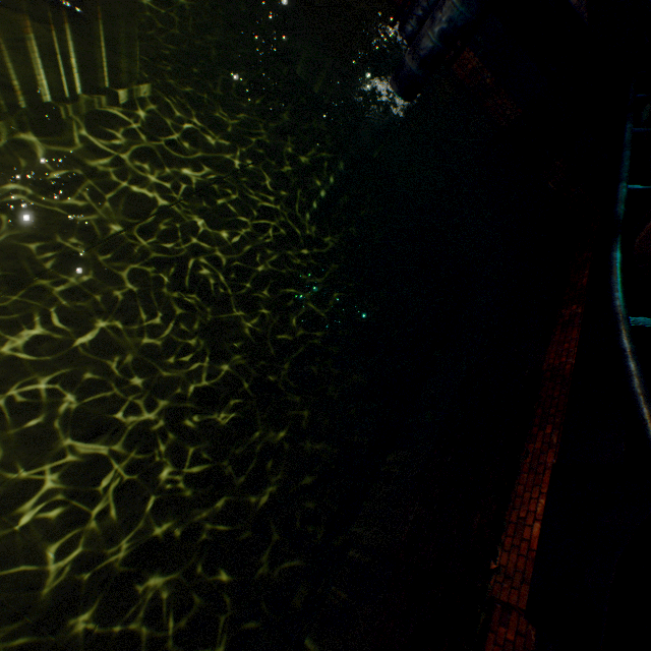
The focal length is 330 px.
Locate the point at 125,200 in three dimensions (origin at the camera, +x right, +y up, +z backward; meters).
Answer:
(-4.37, 2.72, -7.11)

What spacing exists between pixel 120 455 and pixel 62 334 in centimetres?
248

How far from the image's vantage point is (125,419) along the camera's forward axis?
238 inches

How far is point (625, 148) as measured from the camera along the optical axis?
14.0 ft

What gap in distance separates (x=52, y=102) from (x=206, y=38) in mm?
5755

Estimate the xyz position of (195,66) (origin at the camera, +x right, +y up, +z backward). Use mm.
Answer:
(-3751, 7487, -9414)

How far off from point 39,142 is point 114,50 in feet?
7.77

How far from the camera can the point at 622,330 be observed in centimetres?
232

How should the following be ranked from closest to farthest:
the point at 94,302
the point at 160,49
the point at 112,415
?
the point at 112,415, the point at 94,302, the point at 160,49

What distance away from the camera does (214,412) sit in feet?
22.1

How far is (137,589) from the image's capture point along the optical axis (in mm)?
5129

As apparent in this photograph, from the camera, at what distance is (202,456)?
247 inches

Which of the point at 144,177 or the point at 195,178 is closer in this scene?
the point at 144,177

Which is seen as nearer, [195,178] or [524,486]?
[524,486]

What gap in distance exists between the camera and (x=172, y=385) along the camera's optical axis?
659 cm

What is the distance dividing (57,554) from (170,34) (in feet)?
41.7

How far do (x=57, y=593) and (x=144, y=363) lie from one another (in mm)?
3632

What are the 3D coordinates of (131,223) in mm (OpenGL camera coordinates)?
(-4193, 2212, -7043)

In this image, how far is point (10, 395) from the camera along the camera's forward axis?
543 centimetres

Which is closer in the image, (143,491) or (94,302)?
(143,491)

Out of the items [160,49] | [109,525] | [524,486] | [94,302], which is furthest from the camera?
[160,49]

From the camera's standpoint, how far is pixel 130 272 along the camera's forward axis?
6797 millimetres

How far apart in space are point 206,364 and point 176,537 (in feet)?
10.2
